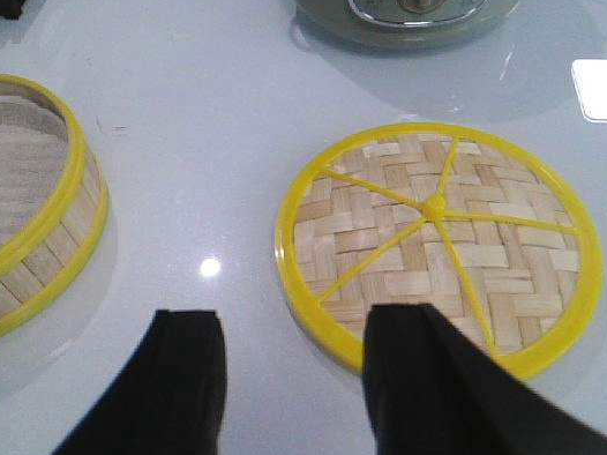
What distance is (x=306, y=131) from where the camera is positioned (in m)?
0.496

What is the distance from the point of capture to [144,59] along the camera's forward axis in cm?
56.1

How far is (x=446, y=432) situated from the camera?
0.083 meters

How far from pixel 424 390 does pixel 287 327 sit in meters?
0.306

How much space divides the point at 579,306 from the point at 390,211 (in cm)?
13.1

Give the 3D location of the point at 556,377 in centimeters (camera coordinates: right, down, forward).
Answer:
(15.6, 9.2, 36.6)

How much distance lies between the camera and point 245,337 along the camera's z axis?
38.8 centimetres

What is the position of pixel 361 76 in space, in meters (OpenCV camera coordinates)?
(0.055, -0.143, 0.533)

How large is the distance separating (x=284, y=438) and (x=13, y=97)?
34.7cm

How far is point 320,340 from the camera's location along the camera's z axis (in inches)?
14.45

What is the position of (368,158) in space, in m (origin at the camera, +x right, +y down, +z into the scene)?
(0.051, -0.053, 0.440)

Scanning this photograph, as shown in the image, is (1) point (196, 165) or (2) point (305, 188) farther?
(1) point (196, 165)

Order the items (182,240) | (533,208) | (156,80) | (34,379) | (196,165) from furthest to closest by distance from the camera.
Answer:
(156,80) → (196,165) → (182,240) → (533,208) → (34,379)

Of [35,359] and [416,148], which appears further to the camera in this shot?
[416,148]

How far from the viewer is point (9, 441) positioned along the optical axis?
14.02 inches

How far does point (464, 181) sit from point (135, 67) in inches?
13.42

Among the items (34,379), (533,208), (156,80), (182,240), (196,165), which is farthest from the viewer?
(156,80)

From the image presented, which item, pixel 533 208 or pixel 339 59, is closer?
pixel 533 208

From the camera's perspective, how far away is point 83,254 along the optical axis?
1.368ft

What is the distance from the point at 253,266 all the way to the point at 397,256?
0.108 meters

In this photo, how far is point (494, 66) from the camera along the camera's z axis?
0.533 metres

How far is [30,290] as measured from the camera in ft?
1.270

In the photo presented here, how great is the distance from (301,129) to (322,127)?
18 mm
